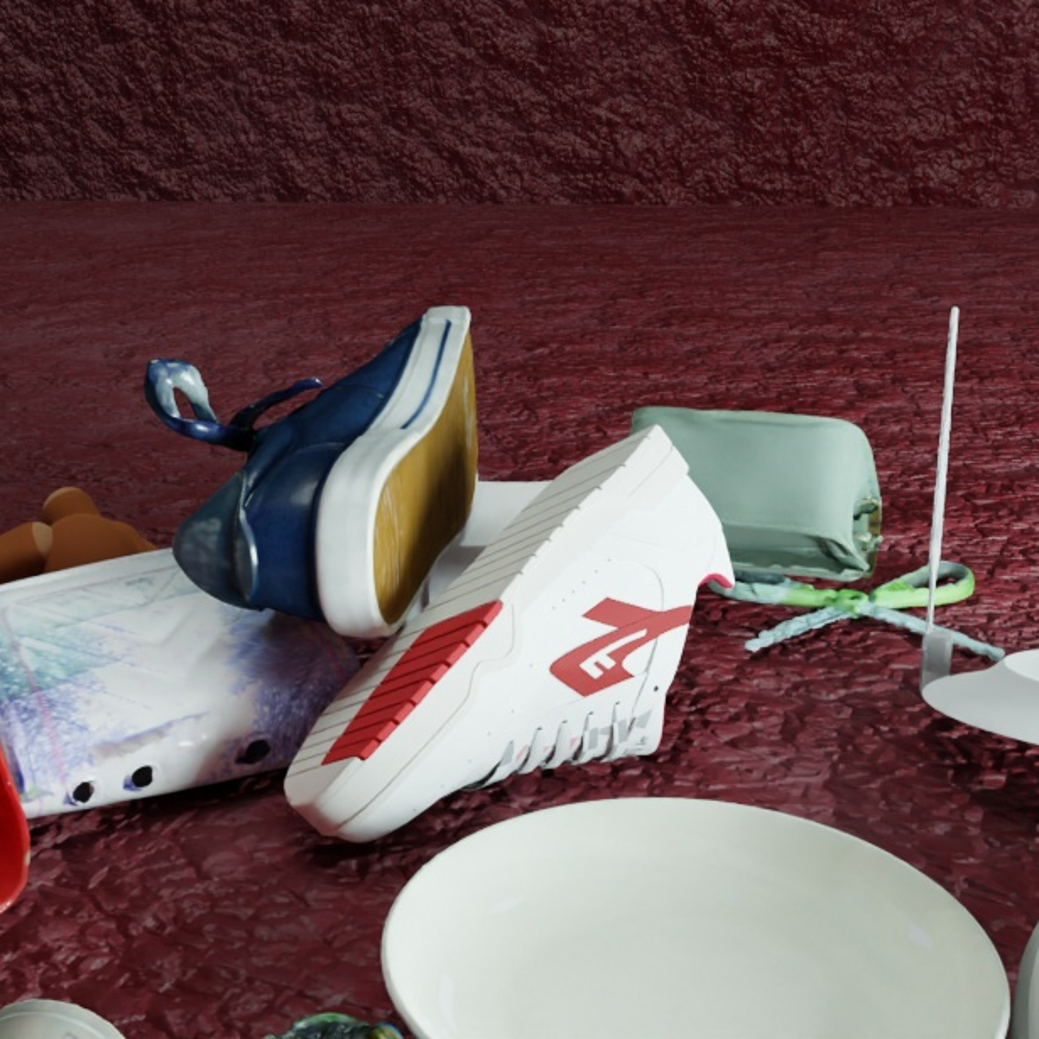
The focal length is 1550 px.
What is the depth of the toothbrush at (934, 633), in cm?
67.2
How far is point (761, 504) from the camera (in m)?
0.773
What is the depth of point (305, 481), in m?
0.685
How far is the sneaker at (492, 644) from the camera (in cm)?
64.0
